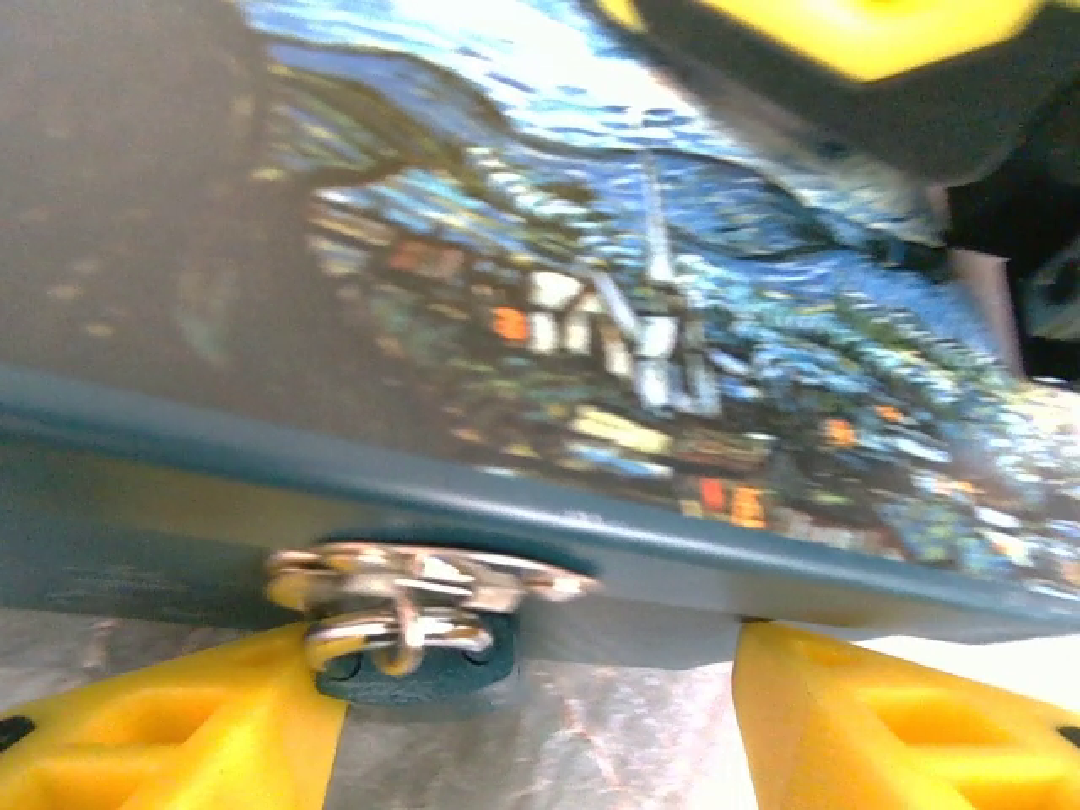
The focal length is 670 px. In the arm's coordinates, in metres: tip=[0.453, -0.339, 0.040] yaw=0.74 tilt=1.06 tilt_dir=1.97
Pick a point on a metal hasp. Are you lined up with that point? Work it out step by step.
Metal hasp: at (422, 584)
Where the gripper would land, going straight down: (540, 652)
Error right in the picture: about -0.028 m
Error up in the picture: about 0.001 m
Picture right, in the arm's axes = (cos(yaw), sin(yaw)) = (cos(0.74), sin(0.74)) = (0.738, 0.674)
Picture up, in the arm's axes = (-sin(yaw), cos(yaw)) = (-0.674, 0.738)
Move = error right * picture right + error up * picture up = -0.028 * (0.738, 0.674) + 0.001 * (-0.674, 0.738) = (-0.021, -0.018) m
Goal = tip + move = (0.453, -0.339) + (-0.021, -0.018) = (0.432, -0.357) m
Length of the move = sqrt((-0.021)^2 + (-0.018)^2) = 0.028 m
Lined up (within 0.02 m)? 0.028 >= 0.02, so no
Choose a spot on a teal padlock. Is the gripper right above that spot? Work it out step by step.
Teal padlock: at (405, 662)
Where the gripper would land, going straight down: (540, 652)
Error right in the picture: about -0.023 m
Error up in the picture: about -0.005 m
Picture right, in the arm's axes = (cos(yaw), sin(yaw)) = (cos(0.74), sin(0.74)) = (0.738, 0.674)
Picture up, in the arm's axes = (-sin(yaw), cos(yaw)) = (-0.674, 0.738)
Move = error right * picture right + error up * picture up = -0.023 * (0.738, 0.674) + (-0.005) * (-0.674, 0.738) = (-0.014, -0.019) m
Goal = tip + move = (0.453, -0.339) + (-0.014, -0.019) = (0.439, -0.358) m
Length of the move = sqrt((-0.014)^2 + (-0.019)^2) = 0.024 m
Lined up (within 0.02 m)? 0.024 >= 0.02, so no
